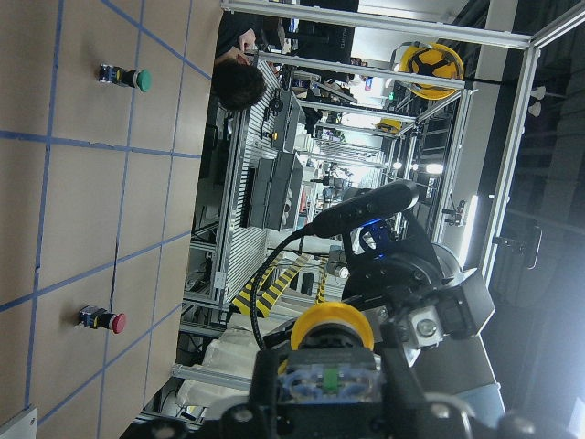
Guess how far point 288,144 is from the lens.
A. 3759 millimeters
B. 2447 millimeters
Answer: B.
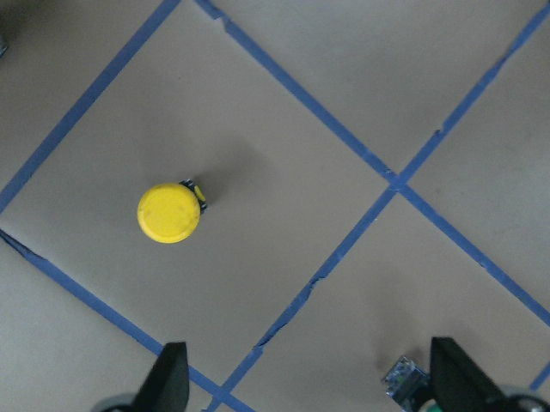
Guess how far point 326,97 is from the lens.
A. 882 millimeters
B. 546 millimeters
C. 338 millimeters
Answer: C.
